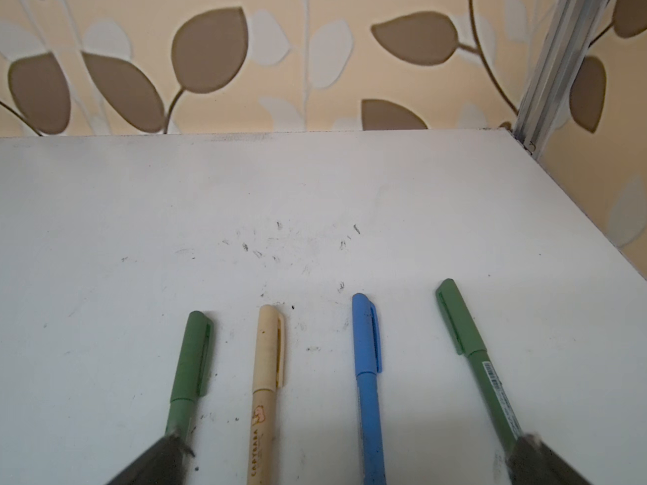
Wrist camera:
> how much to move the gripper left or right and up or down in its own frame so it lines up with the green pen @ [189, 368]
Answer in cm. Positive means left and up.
(9.1, -5.2)
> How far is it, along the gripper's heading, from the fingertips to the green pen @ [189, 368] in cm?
8.9
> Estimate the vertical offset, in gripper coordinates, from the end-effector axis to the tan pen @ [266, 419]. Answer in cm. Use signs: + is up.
-6.1
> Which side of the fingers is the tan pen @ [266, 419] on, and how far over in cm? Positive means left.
4.1
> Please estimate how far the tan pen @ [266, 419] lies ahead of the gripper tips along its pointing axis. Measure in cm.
6.2
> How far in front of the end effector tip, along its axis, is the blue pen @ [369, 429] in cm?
5.7
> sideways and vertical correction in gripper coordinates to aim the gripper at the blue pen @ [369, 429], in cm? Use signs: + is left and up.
(-1.3, -6.2)
